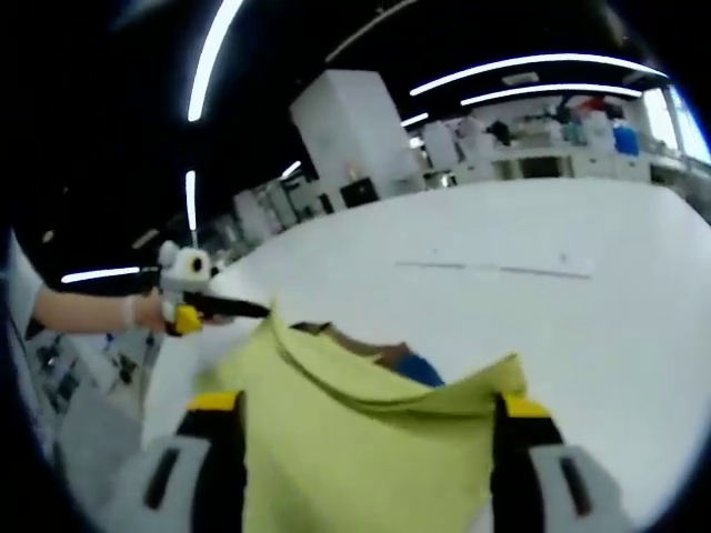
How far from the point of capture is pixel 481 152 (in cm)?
175.2

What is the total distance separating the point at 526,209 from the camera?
1.277 ft

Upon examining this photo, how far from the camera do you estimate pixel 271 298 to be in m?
0.482

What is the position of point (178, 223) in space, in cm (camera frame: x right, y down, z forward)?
(-437.5, -147.0, 395.5)

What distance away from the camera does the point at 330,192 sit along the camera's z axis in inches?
122.36

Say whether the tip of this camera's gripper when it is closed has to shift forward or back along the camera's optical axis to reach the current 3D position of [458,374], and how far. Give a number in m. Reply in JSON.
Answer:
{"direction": "forward", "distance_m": 0.032}

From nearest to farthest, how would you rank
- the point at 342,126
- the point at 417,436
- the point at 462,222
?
1. the point at 417,436
2. the point at 462,222
3. the point at 342,126

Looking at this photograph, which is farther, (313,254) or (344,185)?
(344,185)

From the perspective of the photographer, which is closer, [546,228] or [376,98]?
[546,228]

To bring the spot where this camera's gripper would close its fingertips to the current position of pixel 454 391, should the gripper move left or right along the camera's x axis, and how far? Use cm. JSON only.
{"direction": "right", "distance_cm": 3.6}

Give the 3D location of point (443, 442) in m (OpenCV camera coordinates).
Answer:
(0.046, 0.093, 0.110)

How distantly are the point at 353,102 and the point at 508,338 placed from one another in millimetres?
3124

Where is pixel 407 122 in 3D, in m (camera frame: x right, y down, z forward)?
(1.015, -4.123, 4.724)

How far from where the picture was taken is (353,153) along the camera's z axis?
2494 millimetres

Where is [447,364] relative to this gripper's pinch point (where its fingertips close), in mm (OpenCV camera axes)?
(54, 8, 45)

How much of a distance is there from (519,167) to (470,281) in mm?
2992

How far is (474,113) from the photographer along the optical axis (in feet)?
14.294

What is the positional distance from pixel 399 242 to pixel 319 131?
2981 millimetres

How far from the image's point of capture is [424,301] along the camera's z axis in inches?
10.31

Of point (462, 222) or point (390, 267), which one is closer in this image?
point (390, 267)

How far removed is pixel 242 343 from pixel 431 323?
29.0 cm

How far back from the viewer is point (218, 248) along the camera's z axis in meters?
4.783

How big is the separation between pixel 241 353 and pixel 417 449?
279 millimetres

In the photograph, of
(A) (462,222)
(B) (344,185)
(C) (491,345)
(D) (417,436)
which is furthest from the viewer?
(B) (344,185)

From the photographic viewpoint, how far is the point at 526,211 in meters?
0.377

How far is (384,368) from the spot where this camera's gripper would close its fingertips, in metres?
0.064

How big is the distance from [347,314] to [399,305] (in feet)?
0.234
